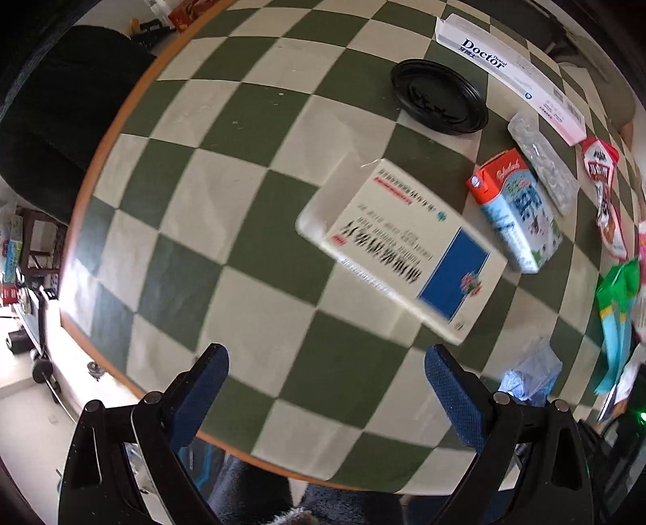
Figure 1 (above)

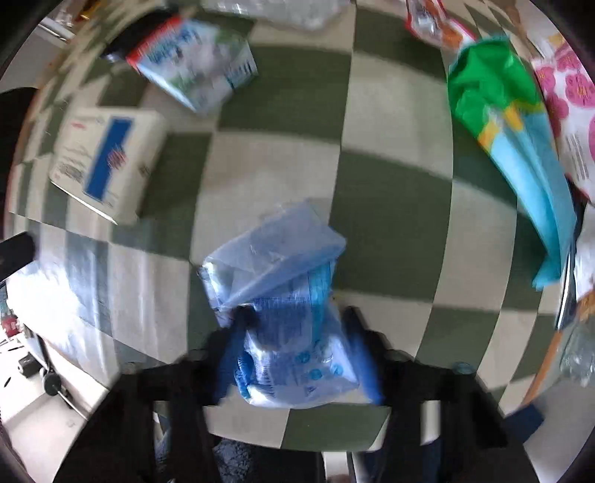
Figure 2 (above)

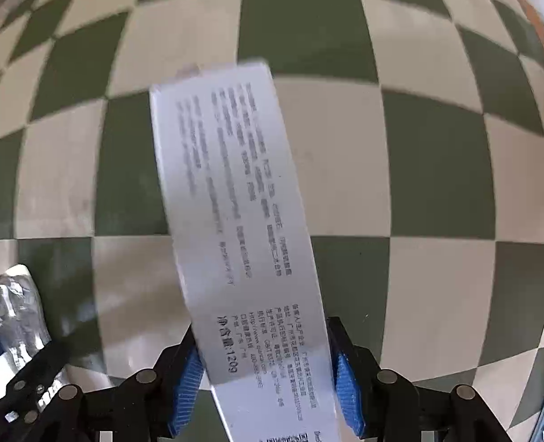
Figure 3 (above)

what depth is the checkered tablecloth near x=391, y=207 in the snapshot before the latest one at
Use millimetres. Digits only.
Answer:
127
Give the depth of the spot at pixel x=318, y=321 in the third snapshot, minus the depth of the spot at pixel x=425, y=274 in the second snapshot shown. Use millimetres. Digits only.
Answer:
-37
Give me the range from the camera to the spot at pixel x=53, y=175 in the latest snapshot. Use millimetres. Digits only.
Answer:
135
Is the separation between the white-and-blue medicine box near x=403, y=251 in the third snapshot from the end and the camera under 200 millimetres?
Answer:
yes
